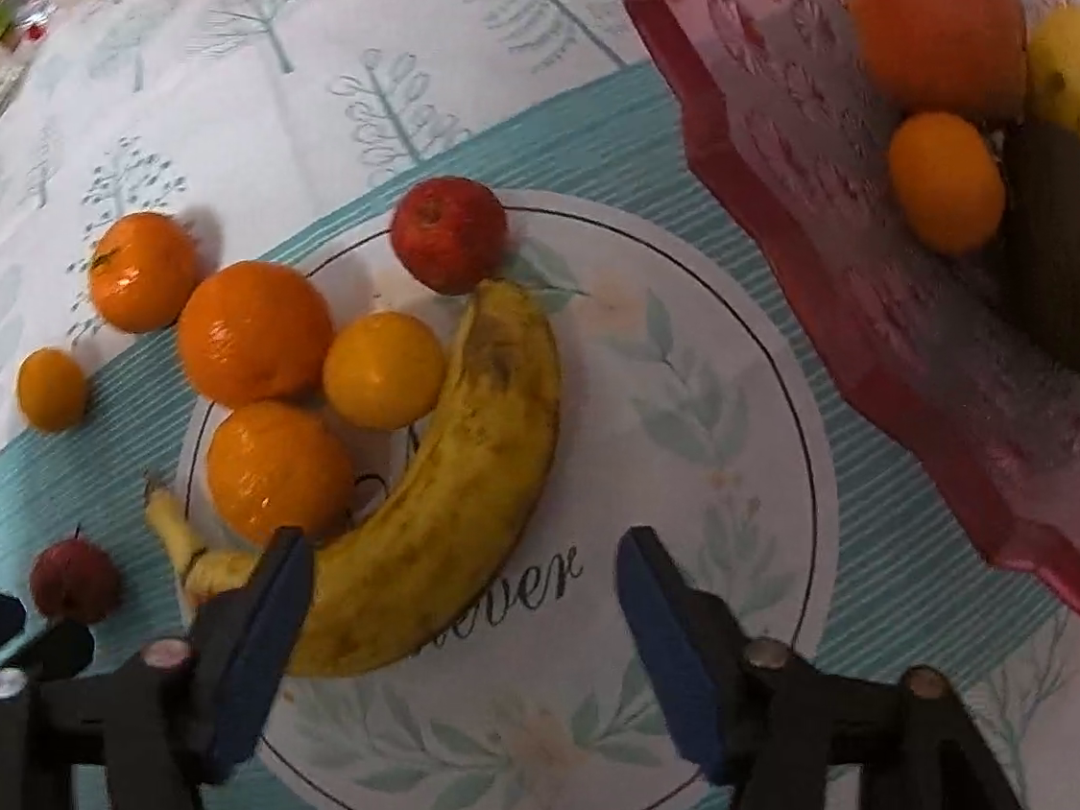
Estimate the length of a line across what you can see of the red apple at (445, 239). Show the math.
Real span ≈ 3.2 cm
Edge pixels: (410, 275), (492, 193)
Span in pixels = √((492 - 410)² + (275 - 193)²) = 116 px
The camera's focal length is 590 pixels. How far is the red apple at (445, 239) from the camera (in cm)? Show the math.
Distance = focal length · real span / span in pixels = 590 · 3.2 / 116 = 16.3 cm
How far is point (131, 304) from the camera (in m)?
0.18
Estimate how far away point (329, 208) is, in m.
0.20
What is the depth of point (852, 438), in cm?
13.4
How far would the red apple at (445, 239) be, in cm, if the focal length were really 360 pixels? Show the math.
Distance = focal length · real span / span in pixels = 360 · 3.2 / 116 = 9.9 cm
